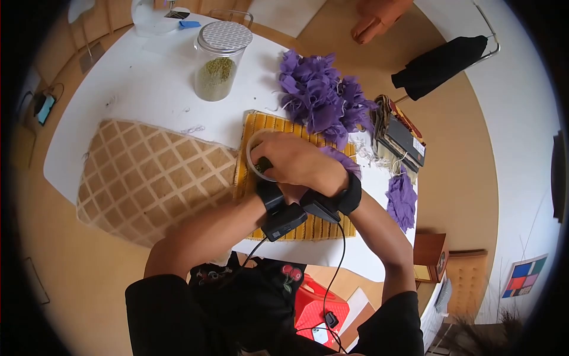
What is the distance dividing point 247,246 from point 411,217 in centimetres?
58.5

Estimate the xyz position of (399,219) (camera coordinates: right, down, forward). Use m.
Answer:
(0.373, 0.144, 0.511)

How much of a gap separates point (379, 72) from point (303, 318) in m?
1.698

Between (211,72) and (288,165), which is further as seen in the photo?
(211,72)

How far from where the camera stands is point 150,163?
254 mm

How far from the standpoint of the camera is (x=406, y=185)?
544mm

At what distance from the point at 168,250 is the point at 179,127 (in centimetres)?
21.9

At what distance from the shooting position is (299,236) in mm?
355

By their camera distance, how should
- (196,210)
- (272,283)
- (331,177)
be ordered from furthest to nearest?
(272,283)
(196,210)
(331,177)

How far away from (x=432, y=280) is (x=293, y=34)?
282.2cm

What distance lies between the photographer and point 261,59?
1.323ft

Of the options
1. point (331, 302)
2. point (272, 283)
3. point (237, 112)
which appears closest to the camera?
point (237, 112)

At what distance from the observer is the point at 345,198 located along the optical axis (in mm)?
224

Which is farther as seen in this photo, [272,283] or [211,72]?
[272,283]

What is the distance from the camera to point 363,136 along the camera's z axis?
50.2cm

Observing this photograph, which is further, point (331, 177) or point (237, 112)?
point (237, 112)

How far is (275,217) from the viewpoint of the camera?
280 millimetres

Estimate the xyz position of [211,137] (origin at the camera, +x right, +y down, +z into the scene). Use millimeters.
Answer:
(-142, -74, 315)

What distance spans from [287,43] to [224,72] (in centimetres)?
159.0

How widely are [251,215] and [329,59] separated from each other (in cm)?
47.3

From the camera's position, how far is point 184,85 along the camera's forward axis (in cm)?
29.4

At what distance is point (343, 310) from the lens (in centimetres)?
64.6

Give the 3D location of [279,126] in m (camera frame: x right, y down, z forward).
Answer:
(-0.017, -0.108, 0.382)
